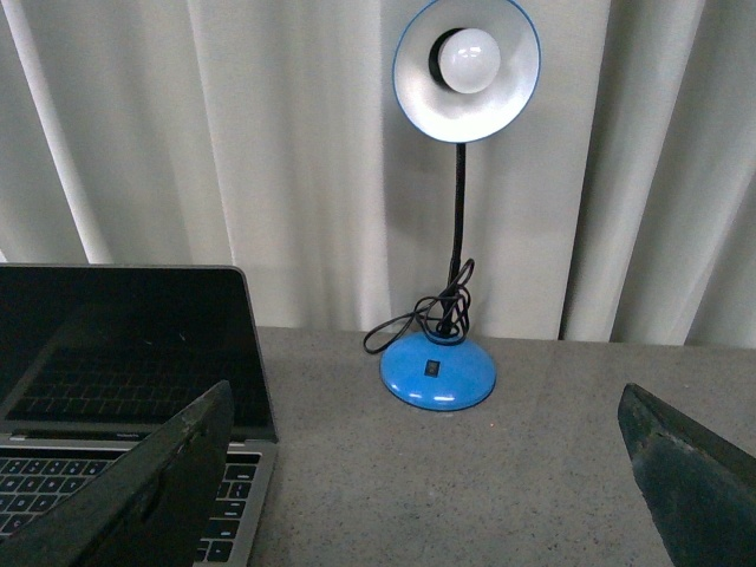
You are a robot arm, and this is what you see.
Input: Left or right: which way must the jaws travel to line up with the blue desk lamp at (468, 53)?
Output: right
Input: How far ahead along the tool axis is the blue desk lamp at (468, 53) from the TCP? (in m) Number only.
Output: 0.343
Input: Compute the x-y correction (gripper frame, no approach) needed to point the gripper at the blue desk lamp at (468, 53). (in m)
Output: 0.063 right, then 0.045 up
